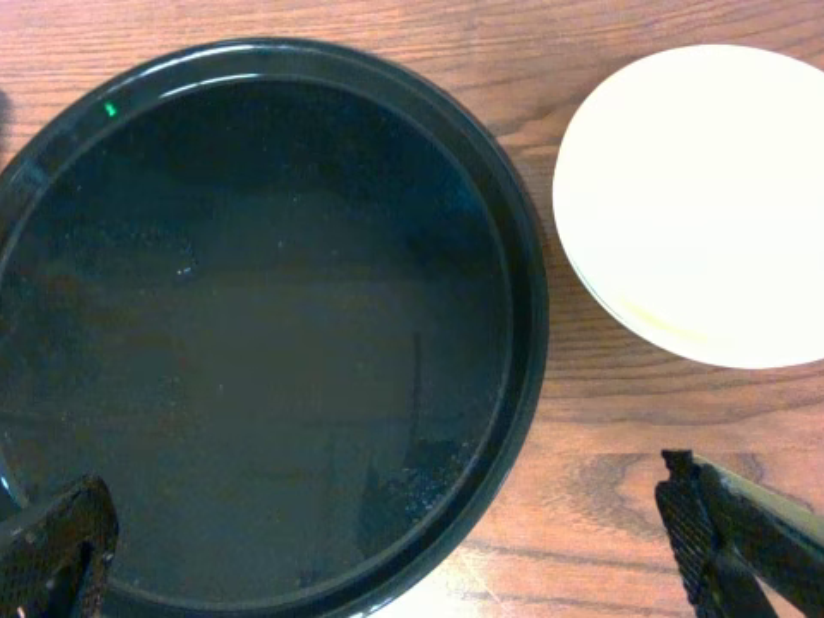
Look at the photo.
Q1. How far ahead along the tool axis is the top plate @ (737,196) from the TCP (centimeters)? Write numbers in words.
A1. Twenty-four centimetres.

Q2. Looking at the image, is the top plate @ (737,196) situated on the gripper's left or right?
A2. Right.

Q3. Are my fingertips within 60 centimetres of the tray @ (241,294)? (Y/N)
A3. Y.

